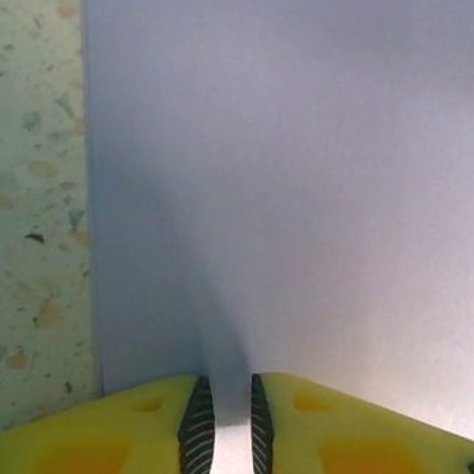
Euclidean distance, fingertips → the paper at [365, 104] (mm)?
It's 54 mm.
